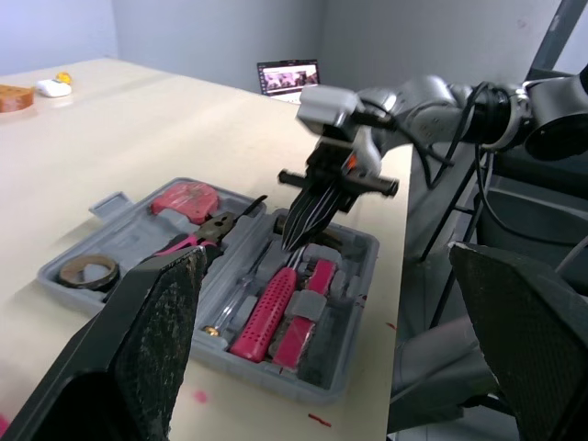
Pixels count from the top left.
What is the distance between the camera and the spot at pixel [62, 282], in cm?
26.9 cm

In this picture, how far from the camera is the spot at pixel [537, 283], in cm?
7.0 cm

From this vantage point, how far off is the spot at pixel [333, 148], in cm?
32.5 cm

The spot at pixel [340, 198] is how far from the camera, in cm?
33.0 cm

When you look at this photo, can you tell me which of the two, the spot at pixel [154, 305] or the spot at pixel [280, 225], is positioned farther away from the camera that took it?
the spot at pixel [280, 225]

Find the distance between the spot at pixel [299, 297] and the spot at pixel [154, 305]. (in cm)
22.7 cm

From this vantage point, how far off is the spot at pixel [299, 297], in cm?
28.9 cm

